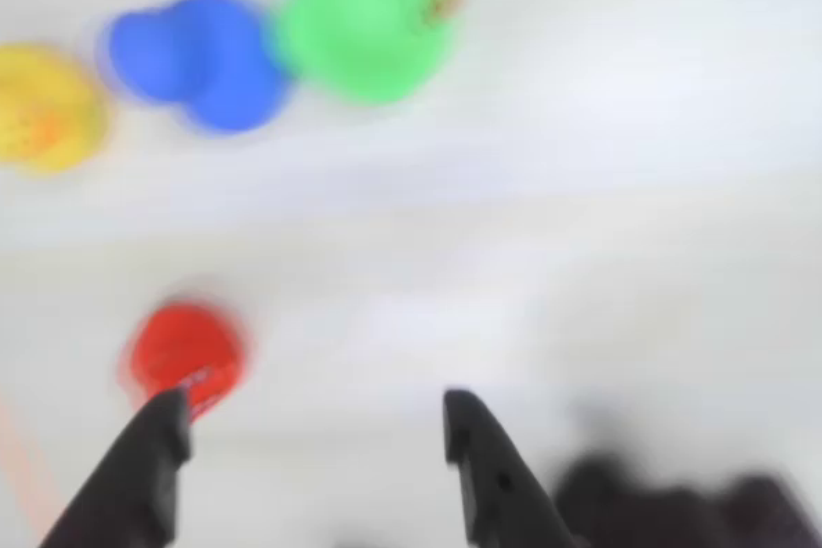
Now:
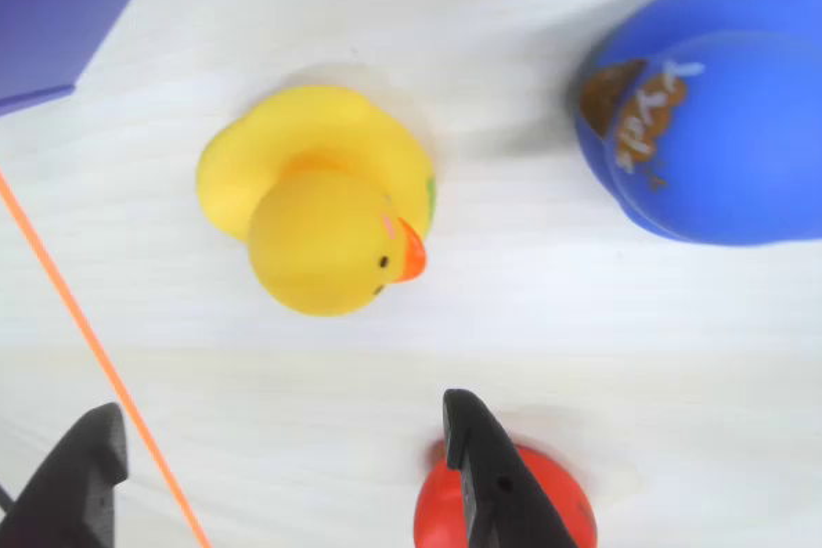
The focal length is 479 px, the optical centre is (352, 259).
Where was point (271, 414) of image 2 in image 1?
[75, 363]
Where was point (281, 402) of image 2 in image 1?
[82, 352]
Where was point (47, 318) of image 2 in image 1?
out of view
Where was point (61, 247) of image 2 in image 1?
out of view
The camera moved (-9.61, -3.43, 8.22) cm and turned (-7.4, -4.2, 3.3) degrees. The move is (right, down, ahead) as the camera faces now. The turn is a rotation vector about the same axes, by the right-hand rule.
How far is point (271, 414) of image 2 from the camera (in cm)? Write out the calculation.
Match in image 1: (75, 363)
Lens distortion: small
With the camera's turn undone = (75, 363) rotated by (7.4, 4.2, -3.3) degrees = (129, 311)
Shift in x = 129 - 271 = -142 px
Pixels from centre = 129 - 352 = -223 px
Depth = (focal length * move right - pixels from centre * move ahead) / shift = (479 * (-9.61) - (-223) * 8.22) / (-142) = (-4603.19 - (-1833.06)) / (-142) = -2770.13 / (-142) = 19.5 cm
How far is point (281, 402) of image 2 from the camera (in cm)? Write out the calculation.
Match in image 1: (82, 352)
Lens distortion: small
With the camera's turn undone = (82, 352) rotated by (7.4, 4.2, -3.3) degrees = (134, 300)
Shift in x = 134 - 281 = -147 px
Pixels from centre = 134 - 352 = -218 px
Depth = (focal length * move right - pixels from centre * move ahead) / shift = (479 * (-9.61) - (-218) * 8.22) / (-147) = (-4603.19 - (-1791.96)) / (-147) = -2811.23 / (-147) = 19.1 cm
